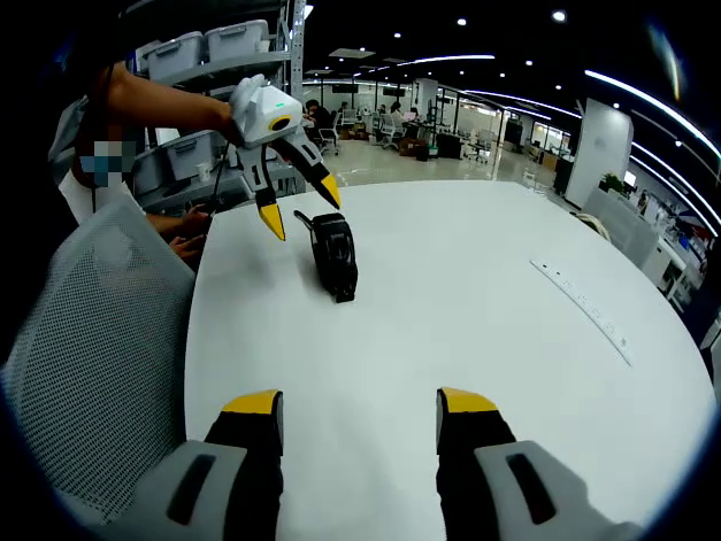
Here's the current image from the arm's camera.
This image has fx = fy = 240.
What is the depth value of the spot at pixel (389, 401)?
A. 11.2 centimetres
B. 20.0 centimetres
B. 20.0 centimetres
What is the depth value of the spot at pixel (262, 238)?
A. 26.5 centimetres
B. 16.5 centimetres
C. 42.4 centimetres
C. 42.4 centimetres
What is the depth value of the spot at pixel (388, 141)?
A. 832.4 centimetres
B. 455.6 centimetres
B. 455.6 centimetres
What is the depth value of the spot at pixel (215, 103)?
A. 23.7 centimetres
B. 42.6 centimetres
A. 23.7 centimetres
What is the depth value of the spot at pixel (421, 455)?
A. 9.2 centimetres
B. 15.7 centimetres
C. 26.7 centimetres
B. 15.7 centimetres
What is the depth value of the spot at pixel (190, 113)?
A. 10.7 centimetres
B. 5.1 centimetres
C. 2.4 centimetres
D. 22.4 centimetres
D. 22.4 centimetres
